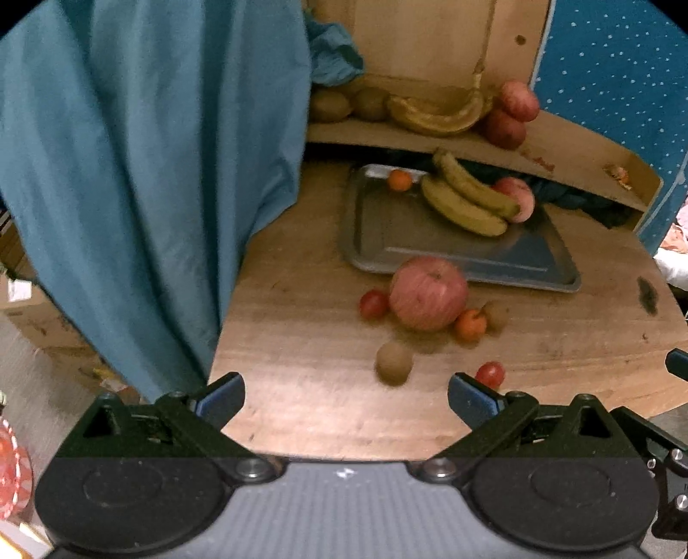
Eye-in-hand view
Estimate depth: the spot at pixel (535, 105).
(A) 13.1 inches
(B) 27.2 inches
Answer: A
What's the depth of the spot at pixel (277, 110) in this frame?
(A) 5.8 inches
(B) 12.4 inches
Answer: B
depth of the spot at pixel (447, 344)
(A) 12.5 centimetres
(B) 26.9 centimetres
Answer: B
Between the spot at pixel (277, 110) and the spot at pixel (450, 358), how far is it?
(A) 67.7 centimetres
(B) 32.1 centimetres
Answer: B
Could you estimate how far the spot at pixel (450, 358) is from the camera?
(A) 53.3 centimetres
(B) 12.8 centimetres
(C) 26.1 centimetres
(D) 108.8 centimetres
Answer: C
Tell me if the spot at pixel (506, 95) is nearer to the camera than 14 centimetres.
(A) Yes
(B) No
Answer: B
